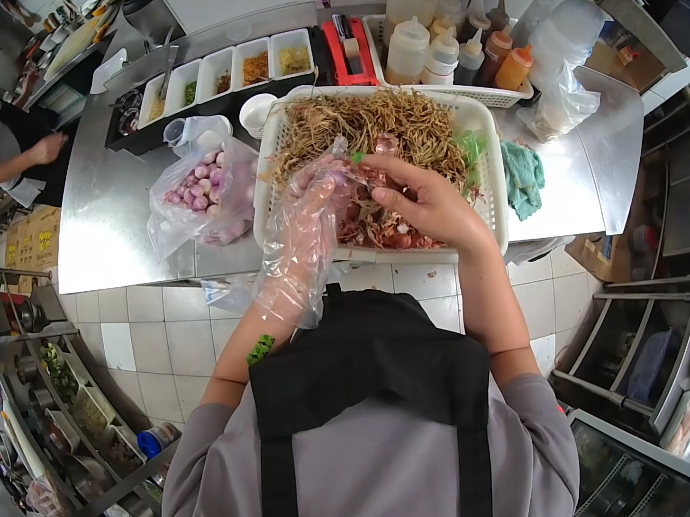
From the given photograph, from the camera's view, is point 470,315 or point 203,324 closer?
point 470,315

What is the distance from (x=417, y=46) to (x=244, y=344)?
504 millimetres

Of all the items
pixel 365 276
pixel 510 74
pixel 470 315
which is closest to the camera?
pixel 470 315

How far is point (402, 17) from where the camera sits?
1.174 ft

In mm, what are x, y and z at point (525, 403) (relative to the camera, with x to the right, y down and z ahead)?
(181, 142, 220)

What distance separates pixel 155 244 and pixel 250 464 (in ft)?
0.92

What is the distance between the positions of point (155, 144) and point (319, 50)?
1.287 ft

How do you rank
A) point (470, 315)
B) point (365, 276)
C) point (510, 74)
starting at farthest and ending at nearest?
point (365, 276) > point (510, 74) > point (470, 315)

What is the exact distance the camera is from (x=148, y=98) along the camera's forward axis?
44.0 cm

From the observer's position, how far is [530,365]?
0.30 meters

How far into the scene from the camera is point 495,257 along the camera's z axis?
0.28 m

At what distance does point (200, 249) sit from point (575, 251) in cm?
156.8

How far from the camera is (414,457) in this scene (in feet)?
0.60

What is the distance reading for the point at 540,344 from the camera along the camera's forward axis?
1.15 m

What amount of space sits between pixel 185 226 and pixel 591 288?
1666 millimetres

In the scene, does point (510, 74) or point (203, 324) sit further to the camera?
point (203, 324)

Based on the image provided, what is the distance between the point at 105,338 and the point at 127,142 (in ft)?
5.04

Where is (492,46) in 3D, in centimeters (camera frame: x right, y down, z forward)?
(26.5, -37.6, 36.2)

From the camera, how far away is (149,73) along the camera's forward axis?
461 millimetres

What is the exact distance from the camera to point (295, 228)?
29.2cm

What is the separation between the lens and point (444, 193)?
25.1 cm

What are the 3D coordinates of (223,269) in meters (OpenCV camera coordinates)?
(-0.210, 0.018, 0.474)
